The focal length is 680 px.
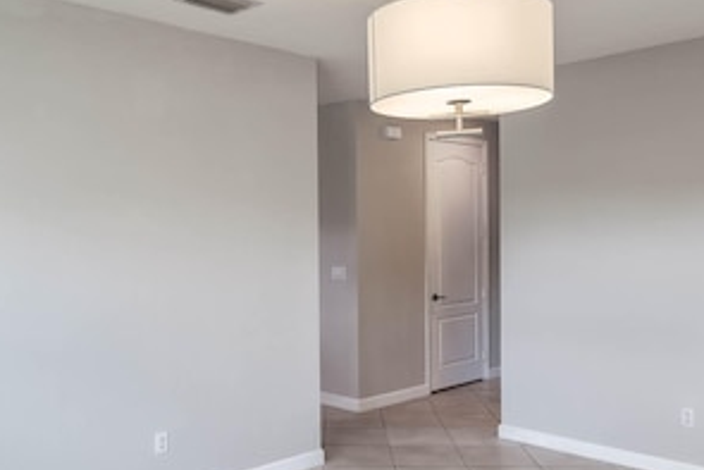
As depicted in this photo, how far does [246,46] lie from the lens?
3915 mm

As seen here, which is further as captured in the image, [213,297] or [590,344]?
[590,344]

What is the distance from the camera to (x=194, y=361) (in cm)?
364

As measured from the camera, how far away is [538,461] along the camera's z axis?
176 inches

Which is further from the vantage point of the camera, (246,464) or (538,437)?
(538,437)

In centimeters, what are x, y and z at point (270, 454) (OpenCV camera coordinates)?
(-51, 133, 404)

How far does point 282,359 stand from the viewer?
4114 mm

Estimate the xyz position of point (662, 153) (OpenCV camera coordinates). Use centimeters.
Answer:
(182, -48, 425)

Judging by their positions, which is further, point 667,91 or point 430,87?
point 667,91

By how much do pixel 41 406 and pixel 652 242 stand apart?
357 cm

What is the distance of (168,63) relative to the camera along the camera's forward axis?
352 centimetres

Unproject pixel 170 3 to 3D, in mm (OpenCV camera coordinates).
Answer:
(-871, -1094, 3174)

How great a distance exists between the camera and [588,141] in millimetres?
4545

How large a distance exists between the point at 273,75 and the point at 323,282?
86.0 inches

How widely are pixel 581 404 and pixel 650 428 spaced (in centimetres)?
43

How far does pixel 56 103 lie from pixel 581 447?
151 inches

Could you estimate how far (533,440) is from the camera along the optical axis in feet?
15.8

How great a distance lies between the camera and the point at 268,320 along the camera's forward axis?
4.03 meters

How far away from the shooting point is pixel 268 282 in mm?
4026

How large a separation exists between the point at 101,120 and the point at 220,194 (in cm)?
80

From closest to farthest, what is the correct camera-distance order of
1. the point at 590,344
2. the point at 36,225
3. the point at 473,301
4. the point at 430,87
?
the point at 430,87 < the point at 36,225 < the point at 590,344 < the point at 473,301

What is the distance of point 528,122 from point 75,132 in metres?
3.01

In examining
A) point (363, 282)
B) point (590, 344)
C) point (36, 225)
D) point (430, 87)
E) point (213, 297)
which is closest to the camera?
point (430, 87)
